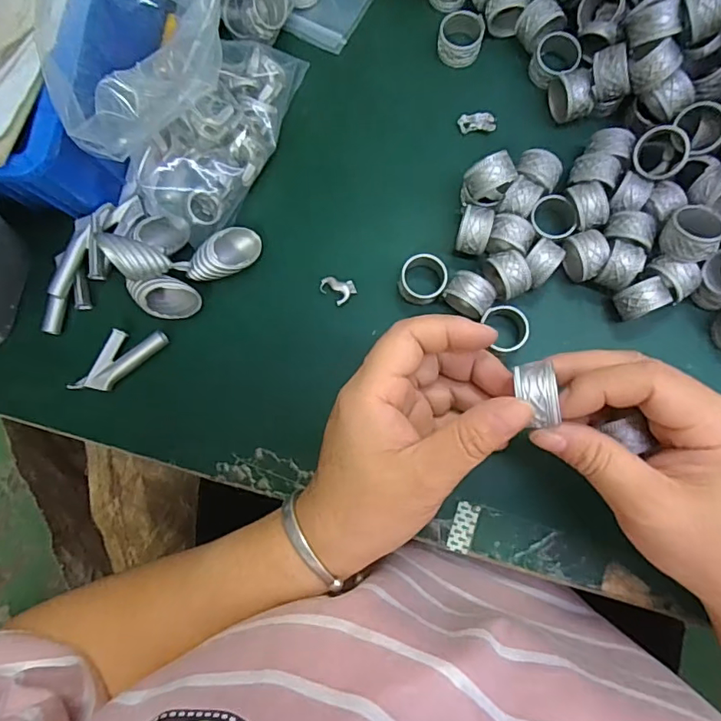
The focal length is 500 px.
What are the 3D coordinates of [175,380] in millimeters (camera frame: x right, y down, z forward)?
(-117, 12, 317)

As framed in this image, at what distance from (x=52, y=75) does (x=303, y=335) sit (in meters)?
0.18

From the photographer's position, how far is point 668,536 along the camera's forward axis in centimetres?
20.3

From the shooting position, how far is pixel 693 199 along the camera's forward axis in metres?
0.28

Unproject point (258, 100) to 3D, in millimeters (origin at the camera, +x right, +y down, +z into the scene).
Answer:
(-65, -165, 319)

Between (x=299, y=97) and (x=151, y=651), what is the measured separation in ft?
1.08

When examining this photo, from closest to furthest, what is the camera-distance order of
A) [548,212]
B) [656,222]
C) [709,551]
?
[709,551], [656,222], [548,212]

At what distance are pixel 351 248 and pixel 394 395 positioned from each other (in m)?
0.14

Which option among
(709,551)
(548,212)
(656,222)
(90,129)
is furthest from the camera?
(548,212)

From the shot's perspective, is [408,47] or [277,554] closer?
[277,554]

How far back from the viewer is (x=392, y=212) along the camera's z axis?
325 millimetres

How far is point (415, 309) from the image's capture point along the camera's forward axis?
312 millimetres

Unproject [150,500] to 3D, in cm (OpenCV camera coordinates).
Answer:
(-18.6, 12.4, 44.6)

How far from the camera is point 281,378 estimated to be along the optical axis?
1.016 feet

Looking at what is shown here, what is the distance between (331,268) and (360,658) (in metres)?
0.21

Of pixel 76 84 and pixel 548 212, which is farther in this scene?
pixel 548 212

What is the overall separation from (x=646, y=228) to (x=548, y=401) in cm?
14.6

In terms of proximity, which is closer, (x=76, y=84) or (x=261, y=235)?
(x=76, y=84)

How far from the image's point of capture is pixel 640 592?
281 millimetres

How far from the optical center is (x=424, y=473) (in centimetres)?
20.7

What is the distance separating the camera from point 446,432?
0.21 m

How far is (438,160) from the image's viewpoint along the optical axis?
32.6 centimetres

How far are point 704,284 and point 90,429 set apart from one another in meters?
0.37
